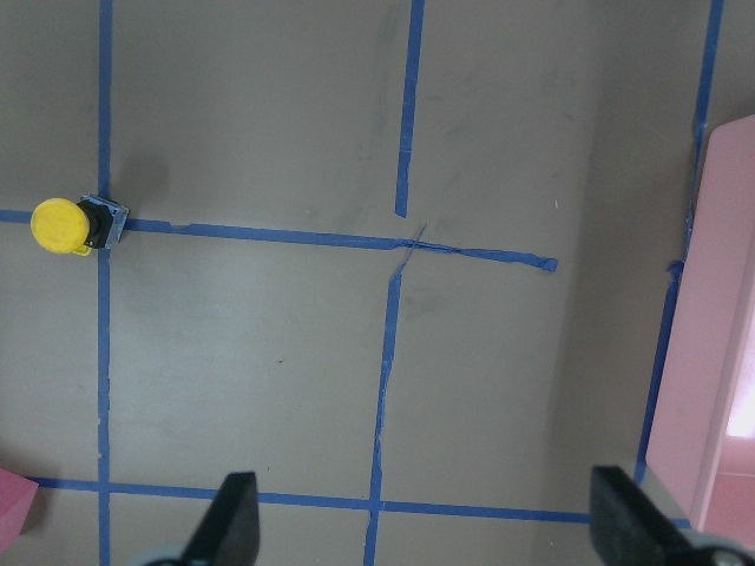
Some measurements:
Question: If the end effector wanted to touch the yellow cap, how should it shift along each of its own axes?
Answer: Left by 0.23 m, up by 0.08 m, forward by 0.22 m.

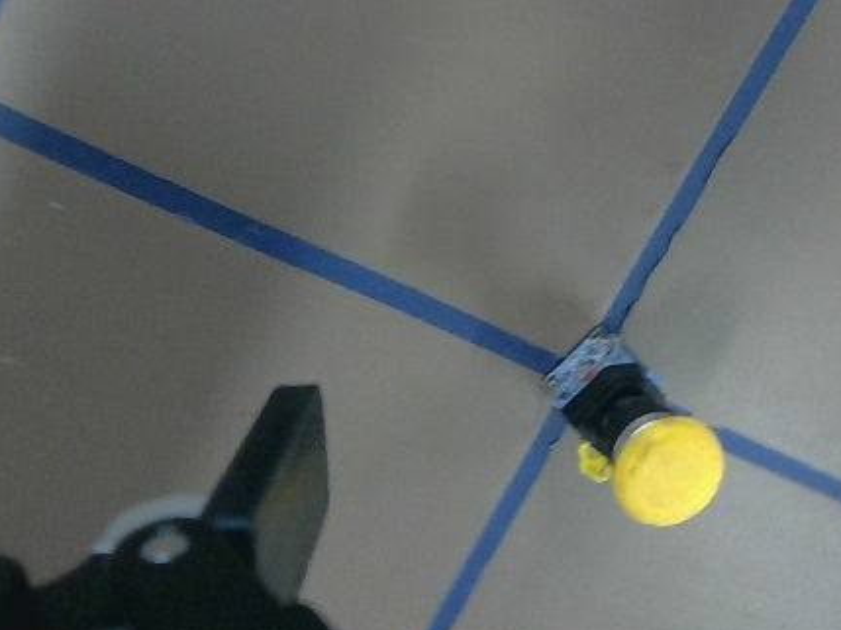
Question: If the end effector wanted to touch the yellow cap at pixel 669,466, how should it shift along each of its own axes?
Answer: Right by 0.03 m, down by 0.10 m, forward by 0.15 m.

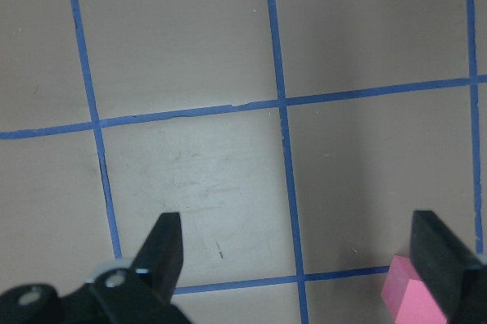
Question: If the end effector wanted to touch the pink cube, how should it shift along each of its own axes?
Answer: Right by 0.15 m, down by 0.22 m, forward by 0.25 m.

